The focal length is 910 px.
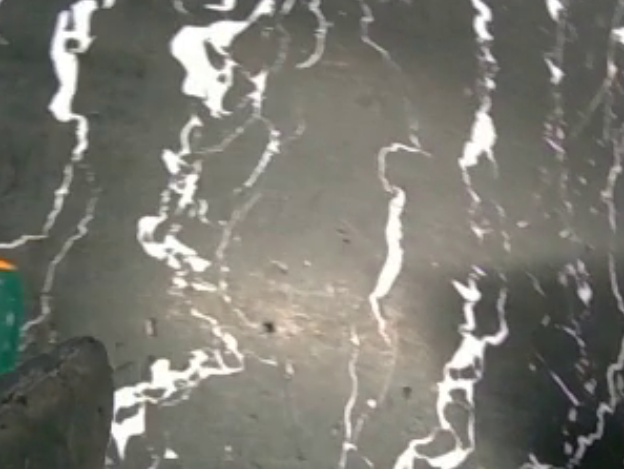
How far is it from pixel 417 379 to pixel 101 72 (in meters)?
0.18

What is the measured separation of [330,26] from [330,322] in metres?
0.13

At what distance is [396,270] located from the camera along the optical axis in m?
0.39

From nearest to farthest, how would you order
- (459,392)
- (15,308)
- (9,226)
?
(15,308) < (9,226) < (459,392)

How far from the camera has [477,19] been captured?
1.369ft

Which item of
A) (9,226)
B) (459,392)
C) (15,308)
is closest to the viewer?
(15,308)

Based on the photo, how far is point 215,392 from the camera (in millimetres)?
362

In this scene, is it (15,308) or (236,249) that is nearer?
(15,308)

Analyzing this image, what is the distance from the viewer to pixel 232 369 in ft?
1.20

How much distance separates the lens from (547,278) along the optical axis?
1.317ft

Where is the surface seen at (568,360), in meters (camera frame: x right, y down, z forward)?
(0.115, 0.056, 0.397)

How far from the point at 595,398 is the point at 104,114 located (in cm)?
24.3

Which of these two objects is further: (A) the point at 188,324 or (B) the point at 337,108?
(B) the point at 337,108

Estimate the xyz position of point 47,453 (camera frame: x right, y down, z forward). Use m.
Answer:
(-0.035, 0.029, 0.125)

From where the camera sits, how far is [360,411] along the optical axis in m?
0.37

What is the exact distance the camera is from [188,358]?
0.36 metres

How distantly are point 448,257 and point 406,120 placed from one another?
0.06 meters

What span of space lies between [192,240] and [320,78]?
0.09 m

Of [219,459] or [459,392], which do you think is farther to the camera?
[459,392]

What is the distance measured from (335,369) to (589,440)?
12.0cm

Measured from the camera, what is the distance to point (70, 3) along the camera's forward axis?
0.38 m

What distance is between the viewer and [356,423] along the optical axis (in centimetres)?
37.2

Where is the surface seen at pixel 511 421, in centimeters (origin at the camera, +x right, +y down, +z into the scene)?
(8.7, 8.1, 38.6)
